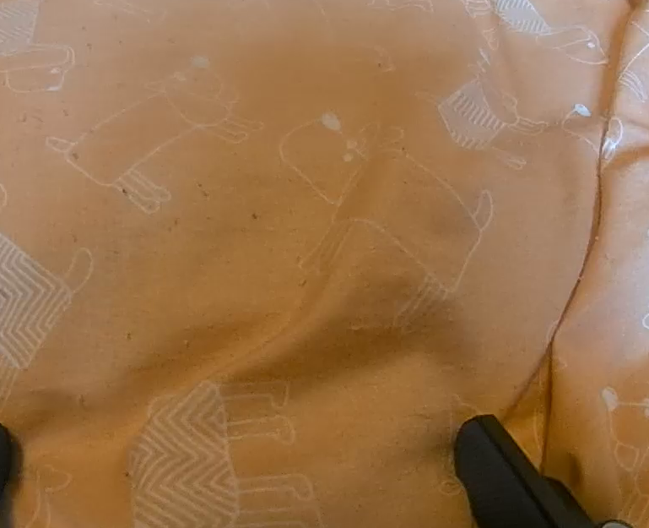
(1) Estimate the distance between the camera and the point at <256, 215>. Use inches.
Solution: 5.2
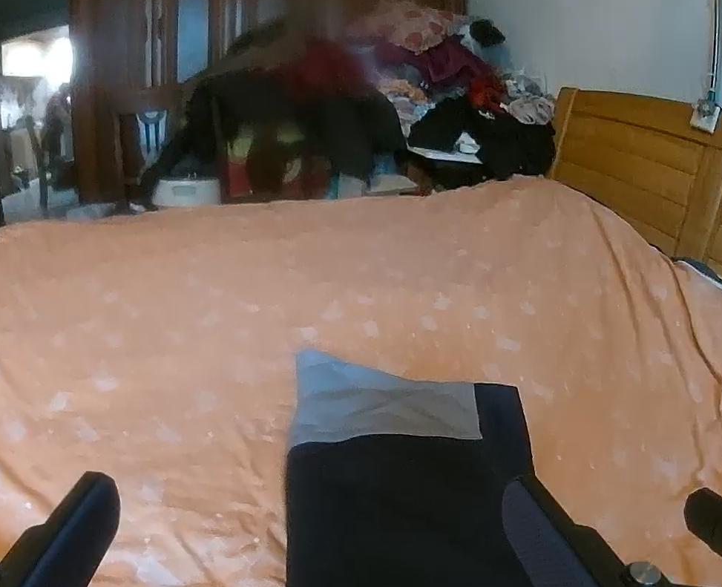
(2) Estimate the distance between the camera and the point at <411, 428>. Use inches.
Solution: 19.3
